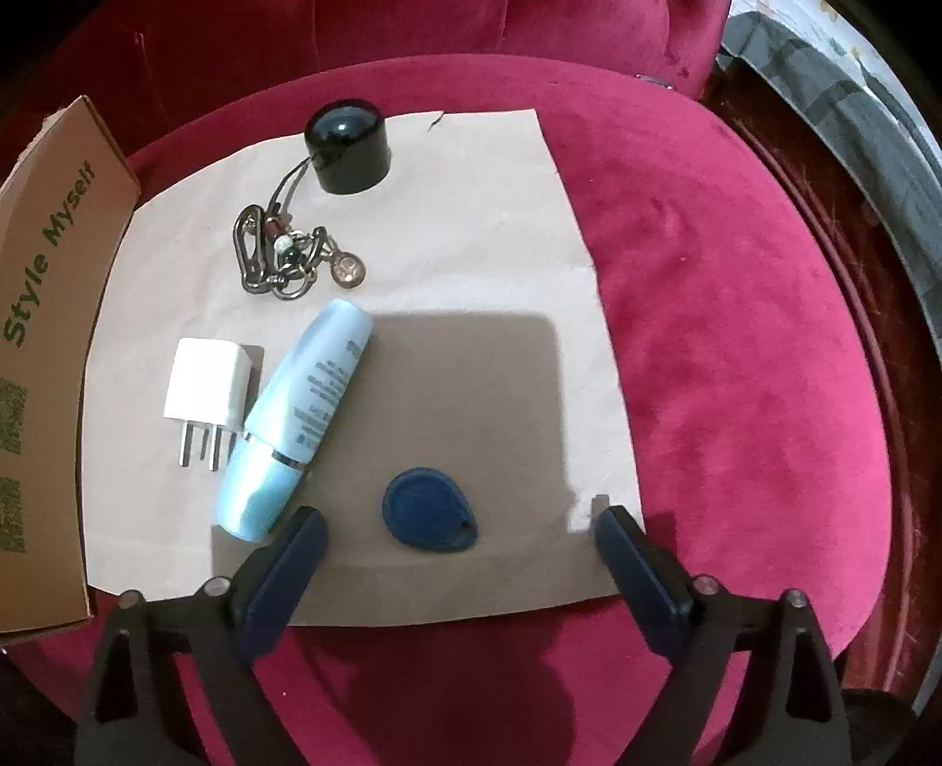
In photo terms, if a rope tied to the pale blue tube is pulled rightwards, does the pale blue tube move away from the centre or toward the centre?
toward the centre
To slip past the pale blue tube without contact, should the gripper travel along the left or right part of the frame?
right
